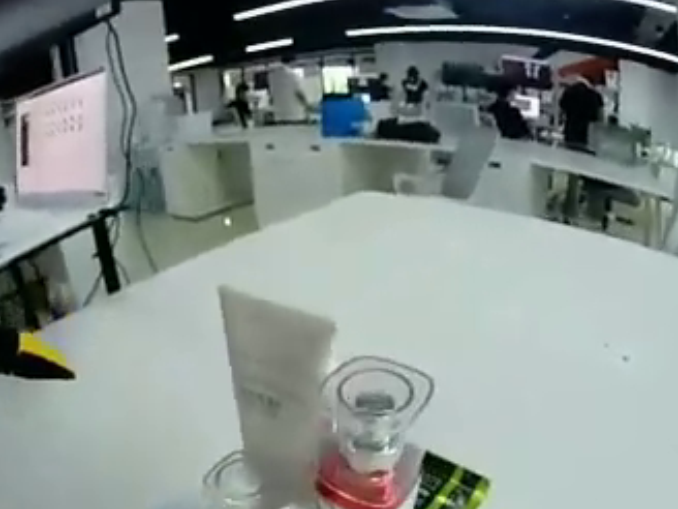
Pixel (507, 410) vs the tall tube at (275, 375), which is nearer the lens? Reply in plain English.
In the depth comparison of pixel (507, 410) and the tall tube at (275, 375), the closer one is the tall tube at (275, 375).
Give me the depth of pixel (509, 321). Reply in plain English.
The distance from the camera to pixel (509, 321) is 54.1 cm.
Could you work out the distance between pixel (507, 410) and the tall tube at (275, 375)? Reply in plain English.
Measured in 3D, the distance from pixel (507, 410) to the tall tube at (275, 375) is 29.5 cm.
